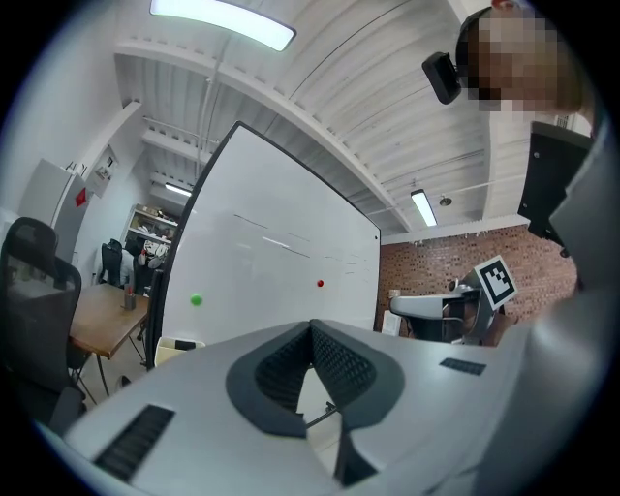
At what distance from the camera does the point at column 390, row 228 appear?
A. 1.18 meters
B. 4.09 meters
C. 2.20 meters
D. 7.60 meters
B
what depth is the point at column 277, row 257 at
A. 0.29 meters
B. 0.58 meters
B
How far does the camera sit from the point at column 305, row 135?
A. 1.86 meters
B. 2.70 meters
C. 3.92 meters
A
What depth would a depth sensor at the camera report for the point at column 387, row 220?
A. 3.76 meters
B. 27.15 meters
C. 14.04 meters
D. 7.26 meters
A
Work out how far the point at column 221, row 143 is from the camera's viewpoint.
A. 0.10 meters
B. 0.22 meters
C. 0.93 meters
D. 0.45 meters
D
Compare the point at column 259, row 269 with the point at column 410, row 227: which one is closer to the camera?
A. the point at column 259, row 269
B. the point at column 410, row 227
A
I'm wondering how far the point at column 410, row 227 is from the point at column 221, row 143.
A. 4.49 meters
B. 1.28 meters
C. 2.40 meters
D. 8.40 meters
A
